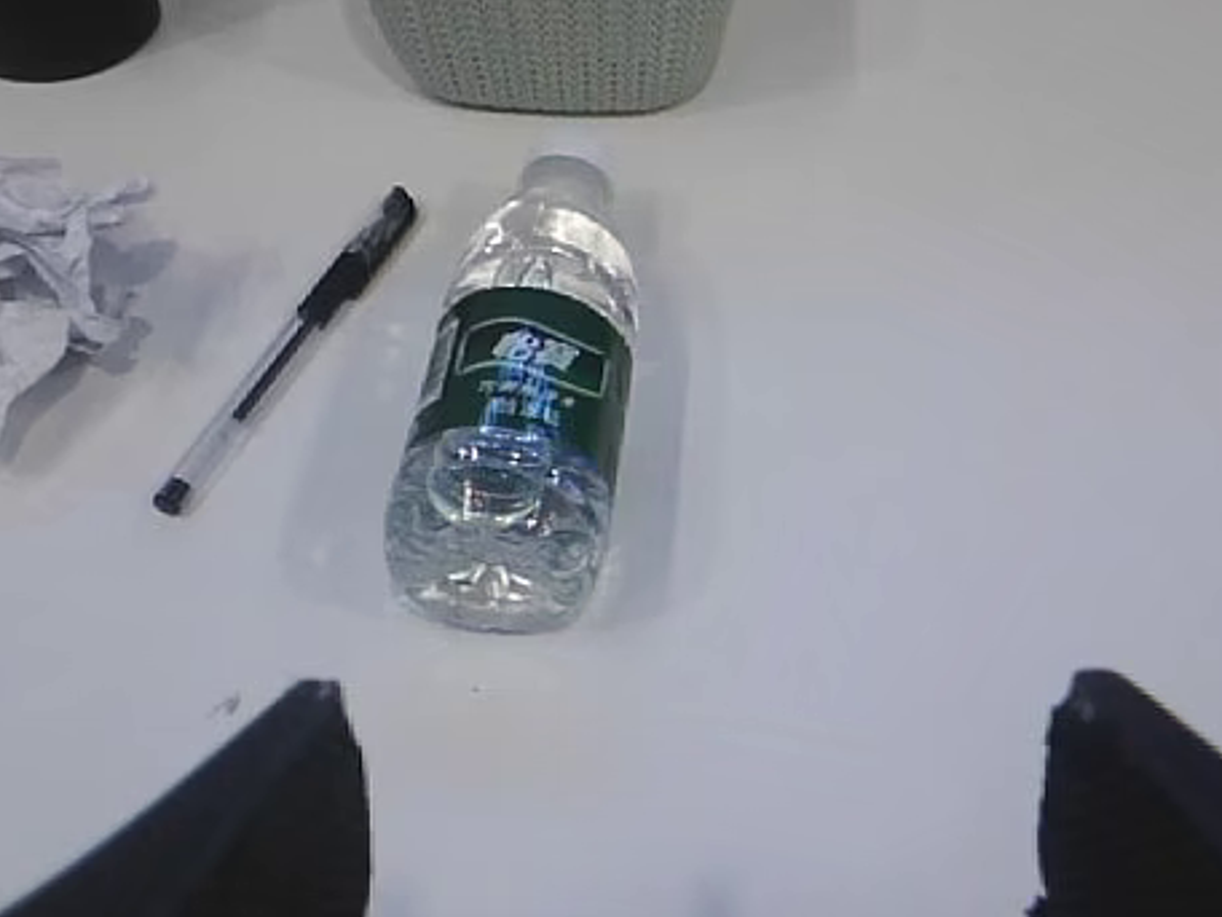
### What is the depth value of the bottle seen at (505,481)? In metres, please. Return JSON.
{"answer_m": 0.34}

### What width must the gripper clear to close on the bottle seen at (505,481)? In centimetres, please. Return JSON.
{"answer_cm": 6}

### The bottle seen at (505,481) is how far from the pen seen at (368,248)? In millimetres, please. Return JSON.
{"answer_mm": 157}

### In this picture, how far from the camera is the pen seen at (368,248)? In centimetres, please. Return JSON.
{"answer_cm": 46}

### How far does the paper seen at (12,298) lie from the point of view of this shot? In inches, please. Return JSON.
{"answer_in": 16}

